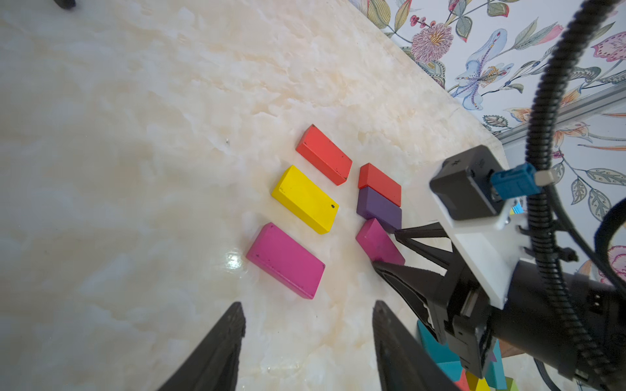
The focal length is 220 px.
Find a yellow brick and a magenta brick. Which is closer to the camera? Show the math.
Yellow brick: at (296, 192), depth ≈ 19.2 cm
Magenta brick: at (275, 253), depth ≈ 16.4 cm
Compare the depths: 16.4 < 19.2
Answer: magenta brick
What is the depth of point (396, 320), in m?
0.080
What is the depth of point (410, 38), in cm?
48.0
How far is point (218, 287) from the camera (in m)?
0.151
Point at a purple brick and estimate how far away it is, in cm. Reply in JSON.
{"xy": [375, 207], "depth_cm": 24.2}
